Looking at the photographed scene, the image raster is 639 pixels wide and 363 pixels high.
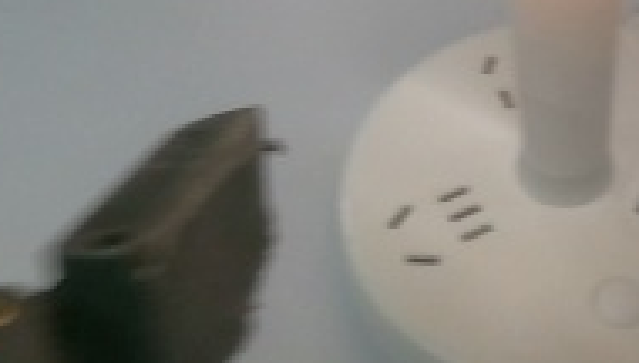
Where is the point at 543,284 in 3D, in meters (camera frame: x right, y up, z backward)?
(0.050, -0.023, -0.160)

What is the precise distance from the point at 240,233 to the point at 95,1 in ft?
0.836

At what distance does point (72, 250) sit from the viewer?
2.83 inches

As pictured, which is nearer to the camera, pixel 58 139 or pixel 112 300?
pixel 112 300

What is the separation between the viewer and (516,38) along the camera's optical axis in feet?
0.468

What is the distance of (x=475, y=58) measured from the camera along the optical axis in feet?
0.677

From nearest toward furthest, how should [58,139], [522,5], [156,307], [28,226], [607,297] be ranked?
1. [156,307]
2. [522,5]
3. [607,297]
4. [28,226]
5. [58,139]

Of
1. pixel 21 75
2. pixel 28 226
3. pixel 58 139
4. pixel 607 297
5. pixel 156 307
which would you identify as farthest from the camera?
pixel 21 75

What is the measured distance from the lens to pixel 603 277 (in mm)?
157

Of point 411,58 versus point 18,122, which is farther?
point 18,122

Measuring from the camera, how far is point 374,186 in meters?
0.189

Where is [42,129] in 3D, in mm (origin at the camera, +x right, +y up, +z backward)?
(-95, 19, -275)

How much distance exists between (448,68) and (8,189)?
0.151 m

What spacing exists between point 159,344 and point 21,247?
0.611 ft

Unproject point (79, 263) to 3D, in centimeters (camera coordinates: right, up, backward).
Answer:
(-2.1, -0.7, -7.1)

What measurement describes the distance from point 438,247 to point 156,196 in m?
0.104

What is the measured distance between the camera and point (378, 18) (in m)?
0.272

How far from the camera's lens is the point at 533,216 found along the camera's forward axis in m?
0.170

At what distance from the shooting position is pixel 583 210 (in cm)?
16.8

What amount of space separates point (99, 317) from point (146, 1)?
0.845 ft

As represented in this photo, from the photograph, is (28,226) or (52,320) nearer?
(52,320)

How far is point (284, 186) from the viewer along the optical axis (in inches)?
9.18

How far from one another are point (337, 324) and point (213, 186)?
12.4 cm
